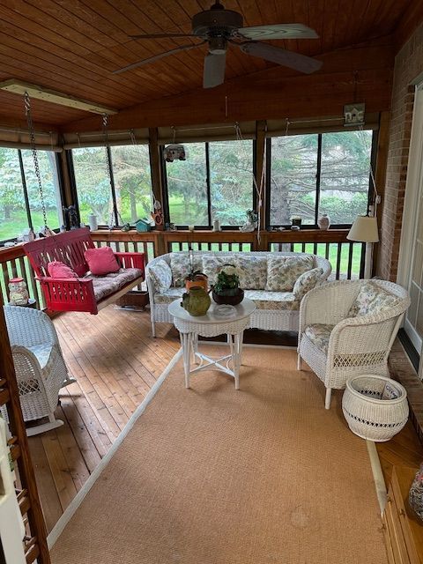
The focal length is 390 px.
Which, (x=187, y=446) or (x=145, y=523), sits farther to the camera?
(x=187, y=446)

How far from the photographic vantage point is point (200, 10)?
2.64m

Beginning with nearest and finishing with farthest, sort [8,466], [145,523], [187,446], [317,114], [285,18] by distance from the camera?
[8,466] < [145,523] < [187,446] < [285,18] < [317,114]

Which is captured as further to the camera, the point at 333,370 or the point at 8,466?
the point at 333,370

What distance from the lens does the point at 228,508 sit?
6.95 ft

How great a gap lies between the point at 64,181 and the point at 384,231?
423 cm

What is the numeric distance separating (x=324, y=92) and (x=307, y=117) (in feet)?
1.00

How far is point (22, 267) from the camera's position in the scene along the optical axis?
4.64 metres

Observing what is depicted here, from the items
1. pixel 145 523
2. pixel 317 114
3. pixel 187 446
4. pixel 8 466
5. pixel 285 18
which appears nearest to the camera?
pixel 8 466

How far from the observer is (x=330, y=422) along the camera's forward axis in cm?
280

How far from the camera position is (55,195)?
17.9 feet

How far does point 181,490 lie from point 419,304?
2390 millimetres

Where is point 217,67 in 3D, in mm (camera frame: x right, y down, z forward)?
(35, -1319, 2404)

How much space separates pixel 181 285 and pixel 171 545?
294 centimetres

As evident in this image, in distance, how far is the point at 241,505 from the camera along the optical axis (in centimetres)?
213

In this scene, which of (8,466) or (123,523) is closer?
(8,466)

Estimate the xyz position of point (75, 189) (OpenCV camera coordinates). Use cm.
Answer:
(-194, -132, 559)

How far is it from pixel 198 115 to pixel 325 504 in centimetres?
432

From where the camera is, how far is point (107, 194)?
5492mm

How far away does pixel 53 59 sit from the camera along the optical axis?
3.07 m

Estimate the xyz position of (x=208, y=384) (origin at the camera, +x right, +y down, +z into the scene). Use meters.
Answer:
(-0.03, 0.87, 3.31)

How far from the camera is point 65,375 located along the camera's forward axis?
10.3ft

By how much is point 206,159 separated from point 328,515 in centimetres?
414
